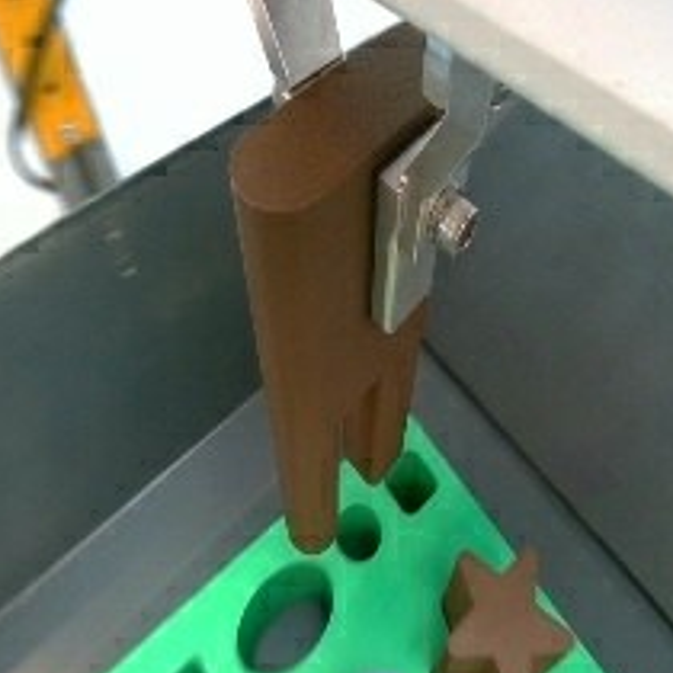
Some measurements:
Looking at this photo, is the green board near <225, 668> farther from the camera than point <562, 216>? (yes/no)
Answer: no
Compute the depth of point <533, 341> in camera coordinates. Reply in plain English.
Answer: Roughly 35.0 centimeters from the viewpoint.
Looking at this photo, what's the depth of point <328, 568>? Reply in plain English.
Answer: I'd estimate 27.3 centimeters.
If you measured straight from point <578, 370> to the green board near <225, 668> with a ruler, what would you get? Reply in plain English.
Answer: Straight line: 25.7 centimeters.
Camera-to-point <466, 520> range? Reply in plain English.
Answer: Its depth is about 28.3 centimeters.
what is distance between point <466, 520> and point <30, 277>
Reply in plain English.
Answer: Somewhere around 25.9 centimeters.
